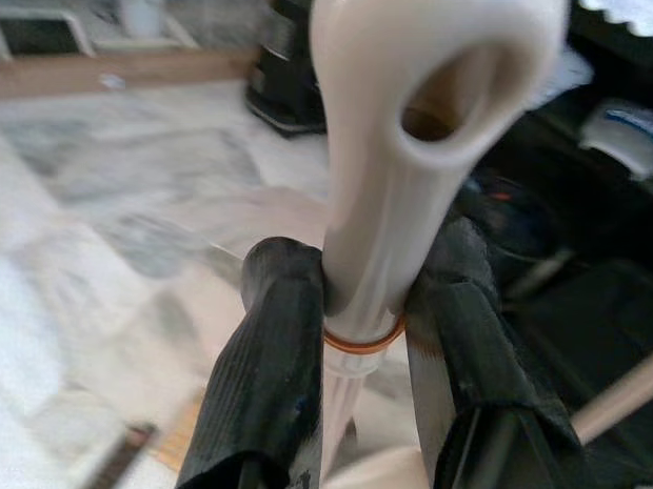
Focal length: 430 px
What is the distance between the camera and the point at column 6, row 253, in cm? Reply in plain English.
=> Somewhere near 93.9 centimetres.
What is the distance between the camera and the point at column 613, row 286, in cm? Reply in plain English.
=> Somewhere near 100.1 centimetres.
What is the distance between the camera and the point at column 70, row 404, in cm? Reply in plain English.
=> Somewhere near 79.4 centimetres.
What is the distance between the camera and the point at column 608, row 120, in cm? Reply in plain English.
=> Somewhere near 97.0 centimetres.
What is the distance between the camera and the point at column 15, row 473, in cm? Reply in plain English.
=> Somewhere near 70.7 centimetres.
